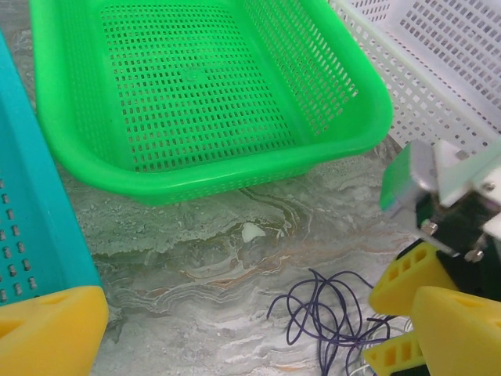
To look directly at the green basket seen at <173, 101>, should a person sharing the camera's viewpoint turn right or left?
Left
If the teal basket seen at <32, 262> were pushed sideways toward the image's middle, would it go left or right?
Right
